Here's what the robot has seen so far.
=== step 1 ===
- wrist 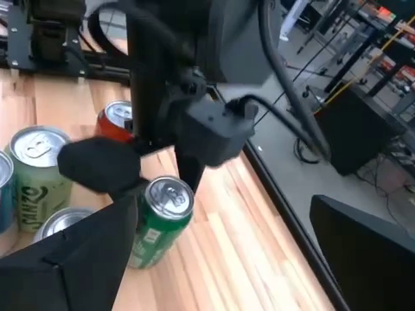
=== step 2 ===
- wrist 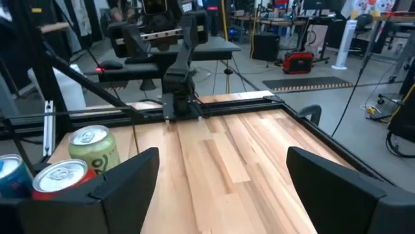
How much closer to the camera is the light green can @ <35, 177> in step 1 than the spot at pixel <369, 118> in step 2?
225.6 centimeters
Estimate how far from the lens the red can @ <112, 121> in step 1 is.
33.2 centimeters
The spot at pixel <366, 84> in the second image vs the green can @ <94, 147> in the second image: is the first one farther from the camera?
yes
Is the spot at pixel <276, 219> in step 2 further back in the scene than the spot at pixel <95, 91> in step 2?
no
